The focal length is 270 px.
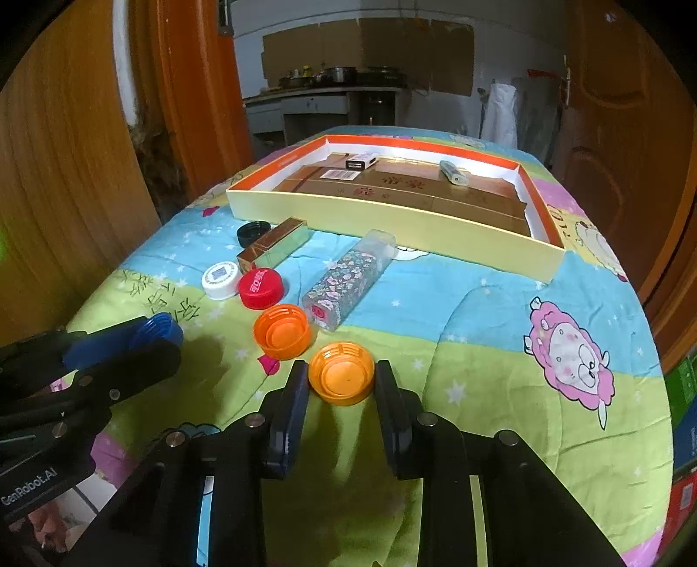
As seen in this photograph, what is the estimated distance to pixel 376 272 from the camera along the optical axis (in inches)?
6.81

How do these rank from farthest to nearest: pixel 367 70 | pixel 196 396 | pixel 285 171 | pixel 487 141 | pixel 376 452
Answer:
pixel 367 70 > pixel 487 141 > pixel 285 171 > pixel 196 396 > pixel 376 452

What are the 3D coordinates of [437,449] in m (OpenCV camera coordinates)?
(0.026, 0.042, 0.064)

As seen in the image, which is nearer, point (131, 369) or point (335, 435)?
point (131, 369)

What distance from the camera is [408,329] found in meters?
0.15

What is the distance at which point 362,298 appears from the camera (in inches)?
6.50

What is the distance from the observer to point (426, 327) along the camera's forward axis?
147 mm

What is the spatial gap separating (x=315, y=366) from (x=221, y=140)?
14.79 inches

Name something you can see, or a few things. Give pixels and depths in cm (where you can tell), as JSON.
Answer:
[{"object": "shallow cardboard tray", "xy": [392, 214], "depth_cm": 18.5}, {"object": "floral clear box", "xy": [349, 279]}, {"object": "orange cap", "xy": [283, 332], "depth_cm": 14.3}, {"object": "yellow-orange cap", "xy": [341, 378], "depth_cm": 11.7}, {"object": "gold box", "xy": [275, 247], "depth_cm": 18.9}, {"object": "cartoon-print cloth", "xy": [501, 327], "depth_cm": 14.2}]

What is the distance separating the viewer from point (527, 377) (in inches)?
4.61

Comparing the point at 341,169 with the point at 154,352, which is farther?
the point at 341,169

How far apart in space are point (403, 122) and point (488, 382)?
82.67 inches

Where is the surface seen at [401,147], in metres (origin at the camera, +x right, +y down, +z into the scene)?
(0.084, -0.220, 0.342)

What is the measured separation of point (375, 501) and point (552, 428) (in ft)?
0.31

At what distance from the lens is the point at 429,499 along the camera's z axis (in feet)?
0.16

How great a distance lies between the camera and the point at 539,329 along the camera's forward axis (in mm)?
138

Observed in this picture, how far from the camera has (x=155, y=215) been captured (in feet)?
0.89

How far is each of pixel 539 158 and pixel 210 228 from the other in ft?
5.56
